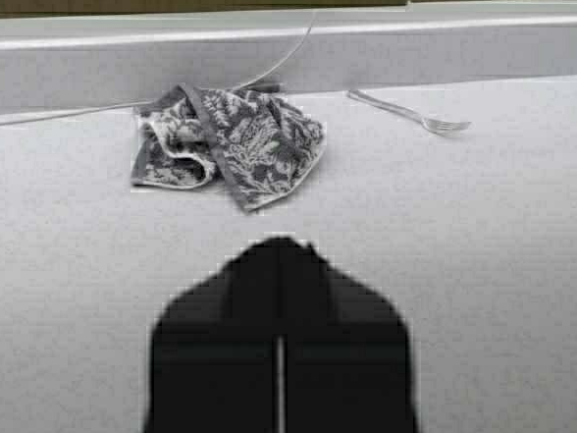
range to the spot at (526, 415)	0.574 m
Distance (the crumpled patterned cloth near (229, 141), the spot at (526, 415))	0.419 m
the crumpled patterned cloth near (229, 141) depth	0.745 m
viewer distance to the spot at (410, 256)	0.690 m
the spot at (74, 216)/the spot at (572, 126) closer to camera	The spot at (74, 216)
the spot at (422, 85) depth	0.906 m
